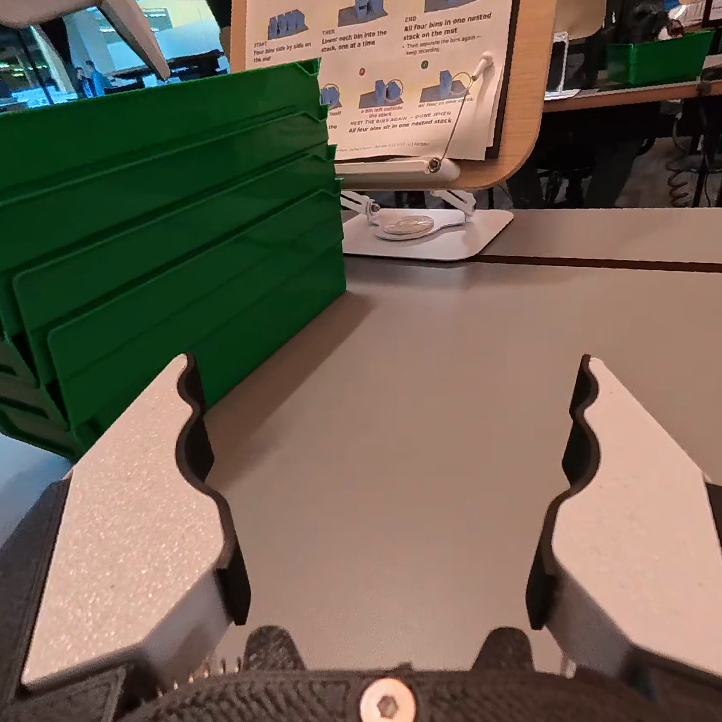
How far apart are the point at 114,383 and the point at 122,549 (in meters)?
0.220

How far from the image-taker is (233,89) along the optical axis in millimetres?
309

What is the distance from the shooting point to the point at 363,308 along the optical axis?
43.1 cm

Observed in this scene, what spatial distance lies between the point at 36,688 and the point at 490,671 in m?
0.054

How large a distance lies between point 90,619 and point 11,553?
0.80 inches

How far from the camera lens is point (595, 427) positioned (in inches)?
3.66

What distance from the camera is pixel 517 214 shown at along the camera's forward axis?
0.584 m

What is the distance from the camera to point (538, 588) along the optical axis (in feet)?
0.236

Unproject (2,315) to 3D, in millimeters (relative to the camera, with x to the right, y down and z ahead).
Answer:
(-155, -18, 215)

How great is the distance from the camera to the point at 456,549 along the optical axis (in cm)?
20.2

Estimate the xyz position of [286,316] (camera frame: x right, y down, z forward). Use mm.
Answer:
(-58, -34, 388)

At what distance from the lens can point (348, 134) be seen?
1.487 ft

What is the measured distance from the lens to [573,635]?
6.4 centimetres

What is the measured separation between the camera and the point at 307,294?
1.332ft

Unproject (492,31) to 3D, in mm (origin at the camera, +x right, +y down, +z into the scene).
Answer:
(110, -264, 385)
